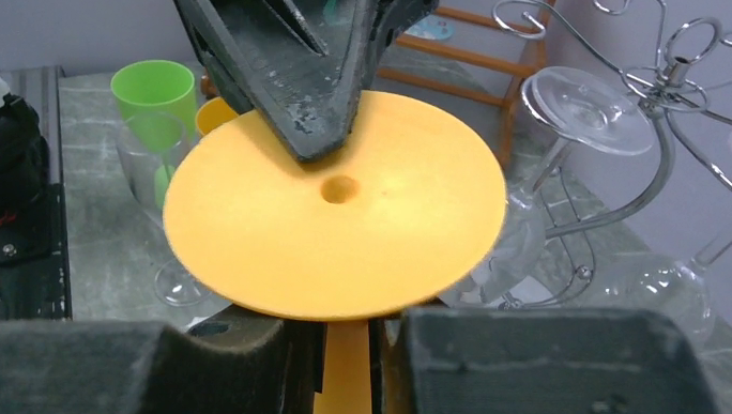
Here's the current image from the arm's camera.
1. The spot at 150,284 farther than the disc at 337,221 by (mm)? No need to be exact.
Close to 416 millimetres.
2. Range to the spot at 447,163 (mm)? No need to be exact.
Roughly 108 millimetres.
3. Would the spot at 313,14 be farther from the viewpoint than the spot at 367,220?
yes
